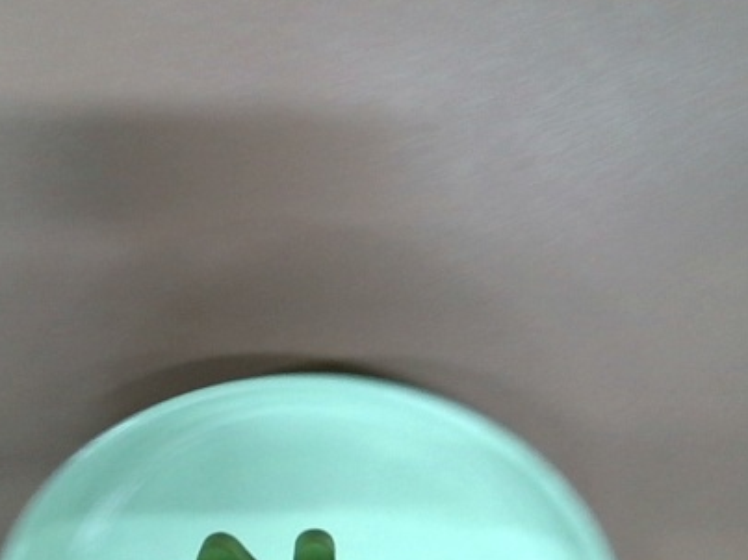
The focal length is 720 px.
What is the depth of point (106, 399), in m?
0.23
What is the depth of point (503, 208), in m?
0.21
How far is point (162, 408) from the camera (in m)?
0.20
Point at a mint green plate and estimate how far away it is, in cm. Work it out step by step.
Location: (468, 529)
Endpoints: (14, 529), (608, 548)
Size in the image = √((608 − 14)² + (548 − 529)²) = 594 px
True size ≈ 17.6 cm
Depth = focal length × true size / size in the image = 720 × 17.6 / 594 = 21.3 cm
